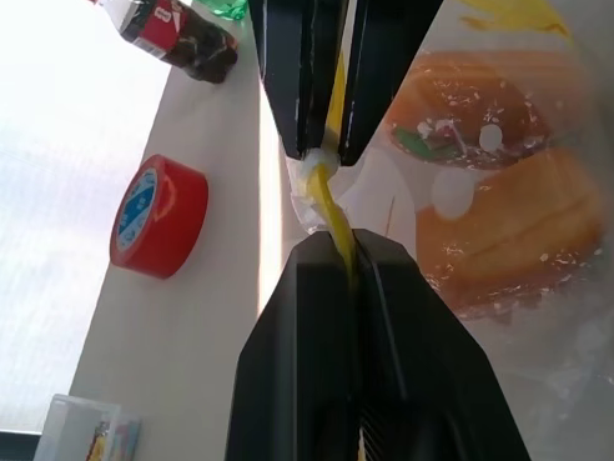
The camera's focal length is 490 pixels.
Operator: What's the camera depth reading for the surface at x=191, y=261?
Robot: About 18.4 inches
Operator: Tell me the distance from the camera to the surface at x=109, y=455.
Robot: About 15.4 inches
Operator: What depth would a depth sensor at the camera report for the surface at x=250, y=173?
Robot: About 17.0 inches
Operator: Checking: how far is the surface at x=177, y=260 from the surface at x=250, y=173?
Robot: About 4.4 inches
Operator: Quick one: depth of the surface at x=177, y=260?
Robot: About 18.5 inches
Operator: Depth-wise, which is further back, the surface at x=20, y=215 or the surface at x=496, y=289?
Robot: The surface at x=20, y=215
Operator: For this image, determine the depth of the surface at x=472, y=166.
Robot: About 7.3 inches
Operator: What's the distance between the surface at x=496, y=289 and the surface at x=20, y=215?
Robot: About 31.3 inches
